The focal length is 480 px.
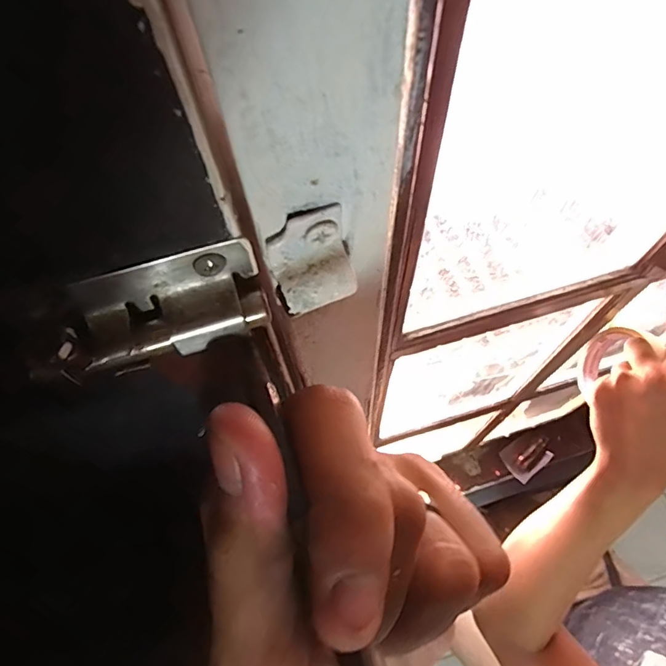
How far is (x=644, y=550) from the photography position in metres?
1.536

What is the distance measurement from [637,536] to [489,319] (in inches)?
62.47

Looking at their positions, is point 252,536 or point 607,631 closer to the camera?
point 252,536

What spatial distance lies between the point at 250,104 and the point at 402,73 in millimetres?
23

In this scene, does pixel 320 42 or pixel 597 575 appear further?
pixel 597 575

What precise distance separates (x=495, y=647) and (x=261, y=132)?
67.2 centimetres

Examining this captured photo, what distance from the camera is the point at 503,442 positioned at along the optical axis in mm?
1135

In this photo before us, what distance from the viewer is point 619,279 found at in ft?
1.374

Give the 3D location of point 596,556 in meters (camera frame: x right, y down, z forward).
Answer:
(0.262, 0.221, 0.477)

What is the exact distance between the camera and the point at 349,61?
0.066 metres

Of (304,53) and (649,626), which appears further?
(649,626)

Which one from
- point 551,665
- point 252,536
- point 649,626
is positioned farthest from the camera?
point 649,626

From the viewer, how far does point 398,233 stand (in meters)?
0.125

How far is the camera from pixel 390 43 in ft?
0.218

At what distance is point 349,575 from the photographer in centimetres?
8.6

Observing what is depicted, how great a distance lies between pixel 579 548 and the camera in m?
0.478

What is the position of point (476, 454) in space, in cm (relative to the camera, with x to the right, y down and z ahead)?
(33.9, 28.6, 113.2)

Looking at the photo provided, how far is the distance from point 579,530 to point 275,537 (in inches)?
18.75

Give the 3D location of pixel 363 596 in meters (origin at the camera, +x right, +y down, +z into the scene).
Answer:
(0.005, 0.047, 0.086)

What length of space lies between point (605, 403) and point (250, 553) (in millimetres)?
438

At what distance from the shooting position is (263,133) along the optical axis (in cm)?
7.2

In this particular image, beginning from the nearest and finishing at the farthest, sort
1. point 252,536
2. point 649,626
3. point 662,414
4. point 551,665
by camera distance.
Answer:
point 252,536, point 662,414, point 551,665, point 649,626

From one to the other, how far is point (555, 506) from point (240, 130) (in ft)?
1.825
